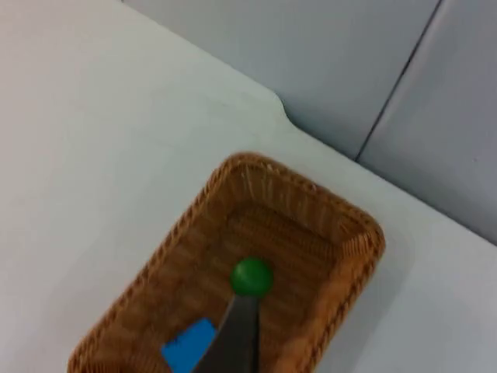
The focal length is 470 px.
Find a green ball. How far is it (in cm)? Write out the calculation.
Location: (251, 277)
Edge pixels: (231, 274), (273, 279)
Apparent size = √((273 − 231)² + (279 − 274)²) = 42 px
True size ≈ 4.3 cm
Depth = focal length × true size ÷ apparent size = 470 × 4.3 ÷ 42 = 48.1 cm
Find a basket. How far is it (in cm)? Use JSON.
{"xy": [256, 209], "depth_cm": 54.5}
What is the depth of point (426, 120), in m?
0.52
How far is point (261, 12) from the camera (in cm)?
53.5
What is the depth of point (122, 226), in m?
0.55
